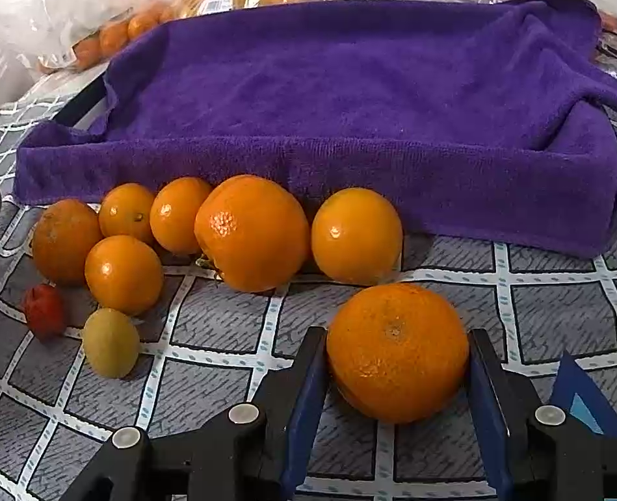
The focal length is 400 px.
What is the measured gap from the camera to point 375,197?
13.6 cm

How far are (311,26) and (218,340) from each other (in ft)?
0.851

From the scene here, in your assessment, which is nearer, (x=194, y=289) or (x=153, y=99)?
(x=194, y=289)

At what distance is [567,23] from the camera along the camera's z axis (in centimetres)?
22.8

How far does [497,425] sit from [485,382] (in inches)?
0.58

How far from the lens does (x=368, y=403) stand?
0.094m

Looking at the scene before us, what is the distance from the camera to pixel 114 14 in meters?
0.365

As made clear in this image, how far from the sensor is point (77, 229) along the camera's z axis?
0.167 m

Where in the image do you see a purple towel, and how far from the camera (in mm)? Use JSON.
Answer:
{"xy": [351, 99], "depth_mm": 224}

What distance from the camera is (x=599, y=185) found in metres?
0.116

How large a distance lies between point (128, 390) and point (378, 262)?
0.104 metres

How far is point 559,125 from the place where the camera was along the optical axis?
15.3 centimetres

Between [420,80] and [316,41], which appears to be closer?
[420,80]

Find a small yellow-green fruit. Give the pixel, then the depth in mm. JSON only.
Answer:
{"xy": [110, 341], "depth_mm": 129}

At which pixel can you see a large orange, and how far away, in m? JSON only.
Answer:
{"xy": [398, 354], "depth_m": 0.091}

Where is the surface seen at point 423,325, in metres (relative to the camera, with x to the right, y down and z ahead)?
(0.028, 0.019, 0.096)

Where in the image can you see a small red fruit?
[43, 310]

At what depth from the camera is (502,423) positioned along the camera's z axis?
0.224 ft

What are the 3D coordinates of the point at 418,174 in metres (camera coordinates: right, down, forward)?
(0.039, -0.028, 0.140)

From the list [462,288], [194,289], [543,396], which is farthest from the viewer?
[194,289]
